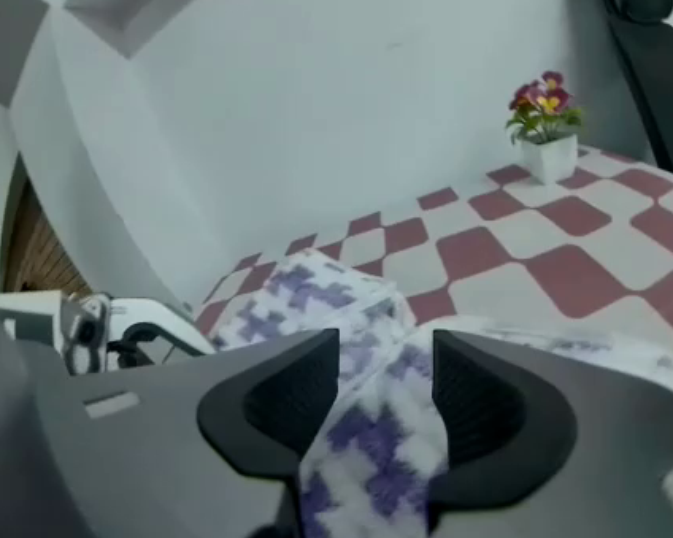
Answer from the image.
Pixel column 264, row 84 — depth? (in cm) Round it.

38 cm

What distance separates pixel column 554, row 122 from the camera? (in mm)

192 mm

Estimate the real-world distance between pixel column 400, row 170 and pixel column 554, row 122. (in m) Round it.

0.30 m

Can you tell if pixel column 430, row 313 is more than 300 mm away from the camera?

No

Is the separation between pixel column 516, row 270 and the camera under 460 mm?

Yes

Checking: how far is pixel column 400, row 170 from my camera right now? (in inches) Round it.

17 in

